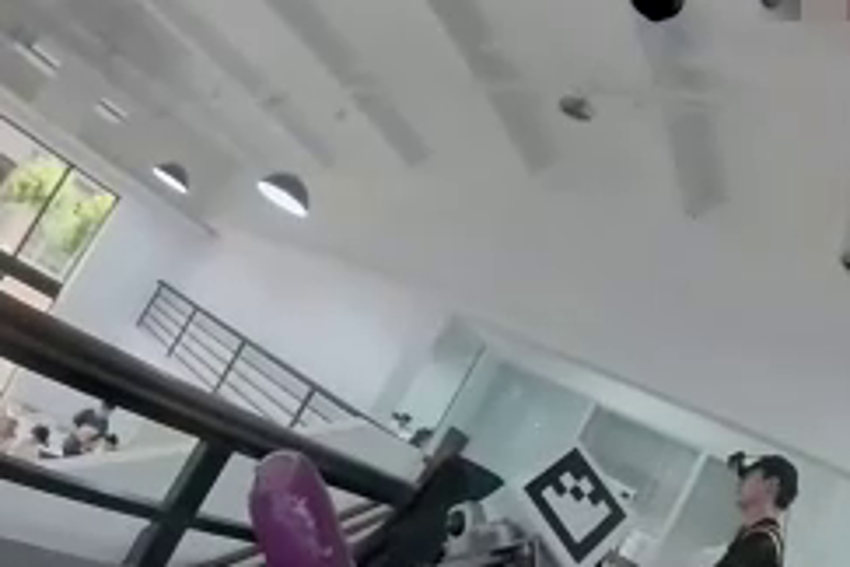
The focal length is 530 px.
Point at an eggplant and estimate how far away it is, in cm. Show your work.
Position in the image: (295, 523)
Edge pixels: (255, 540), (334, 511)
Apparent span = √((334 − 255)² + (540 − 511)²) = 84 px
True span ≈ 4.5 cm
Distance from the camera = focal length × true span / apparent span = 530 × 4.5 / 84 = 28.4 cm
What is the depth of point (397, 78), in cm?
450.1
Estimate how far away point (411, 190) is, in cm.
573.7
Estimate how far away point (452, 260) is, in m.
4.993
